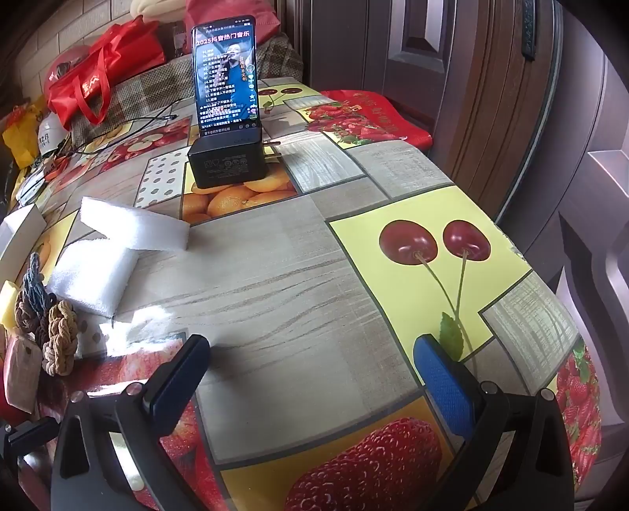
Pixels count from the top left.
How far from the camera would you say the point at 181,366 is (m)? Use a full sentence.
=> The point at 181,366 appears at a camera distance of 0.078 m.
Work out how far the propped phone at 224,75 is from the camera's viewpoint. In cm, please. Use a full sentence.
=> Measured from the camera, the propped phone at 224,75 is 19.4 cm away.
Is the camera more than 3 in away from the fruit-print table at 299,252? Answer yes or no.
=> yes
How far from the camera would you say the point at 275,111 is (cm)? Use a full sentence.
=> From the lens, the point at 275,111 is about 30.6 cm away.
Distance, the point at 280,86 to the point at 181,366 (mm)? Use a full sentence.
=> The segment joining the point at 280,86 and the point at 181,366 has a length of 512 mm.
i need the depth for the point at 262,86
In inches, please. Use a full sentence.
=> The range from the camera to the point at 262,86 is 15.9 in.
